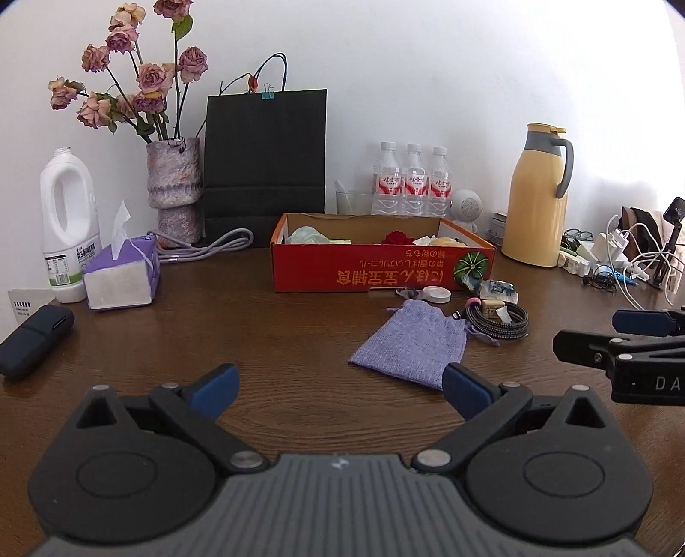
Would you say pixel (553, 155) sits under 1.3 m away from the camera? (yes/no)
yes
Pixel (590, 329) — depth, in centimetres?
The depth is 35.5 cm.
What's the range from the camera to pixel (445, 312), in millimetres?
The depth is 400 mm.
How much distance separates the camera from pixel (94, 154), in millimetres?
The camera is 606 mm from pixel (94, 154).
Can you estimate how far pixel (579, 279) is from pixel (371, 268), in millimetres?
My estimate is 486 mm.
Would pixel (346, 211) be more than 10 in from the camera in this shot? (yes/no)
yes
